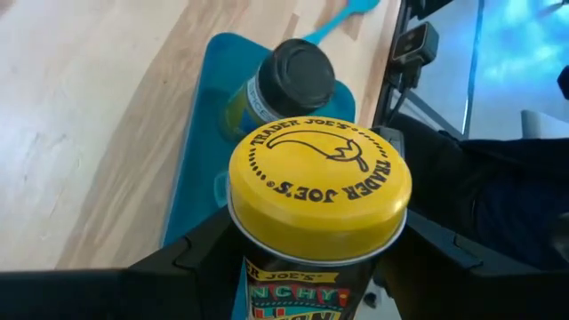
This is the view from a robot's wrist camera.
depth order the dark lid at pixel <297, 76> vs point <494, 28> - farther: Point <494, 28>
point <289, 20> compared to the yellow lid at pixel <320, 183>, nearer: The yellow lid at pixel <320, 183>
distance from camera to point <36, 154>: 7.3 in
